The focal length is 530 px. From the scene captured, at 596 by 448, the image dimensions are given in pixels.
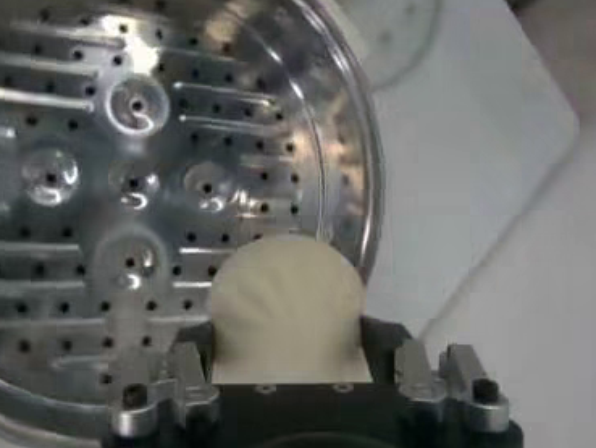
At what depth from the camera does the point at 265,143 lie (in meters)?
0.390

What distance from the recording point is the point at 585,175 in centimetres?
67.7

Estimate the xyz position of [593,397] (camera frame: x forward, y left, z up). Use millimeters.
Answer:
(425, -228, -133)

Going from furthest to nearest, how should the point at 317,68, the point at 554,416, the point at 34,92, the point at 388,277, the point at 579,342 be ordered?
1. the point at 388,277
2. the point at 579,342
3. the point at 554,416
4. the point at 317,68
5. the point at 34,92

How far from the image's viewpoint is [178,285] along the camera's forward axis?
1.162ft

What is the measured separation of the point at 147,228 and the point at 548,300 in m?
0.406

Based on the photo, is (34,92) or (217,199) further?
(217,199)

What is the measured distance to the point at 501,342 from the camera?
0.536 meters

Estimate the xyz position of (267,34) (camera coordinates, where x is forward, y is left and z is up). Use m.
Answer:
(0.375, 0.022, 0.134)

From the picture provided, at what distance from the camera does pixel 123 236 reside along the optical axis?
341 mm

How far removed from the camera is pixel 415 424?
0.151 metres

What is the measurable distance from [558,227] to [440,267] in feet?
0.464

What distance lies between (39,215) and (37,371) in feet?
0.309

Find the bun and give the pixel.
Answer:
(288, 309)

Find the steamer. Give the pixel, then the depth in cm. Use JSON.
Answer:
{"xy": [94, 164], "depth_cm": 33.5}

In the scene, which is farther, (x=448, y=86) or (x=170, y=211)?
(x=448, y=86)

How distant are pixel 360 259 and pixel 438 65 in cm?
40.0

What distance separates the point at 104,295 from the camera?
1.097 feet

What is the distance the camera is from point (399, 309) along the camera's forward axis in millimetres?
611
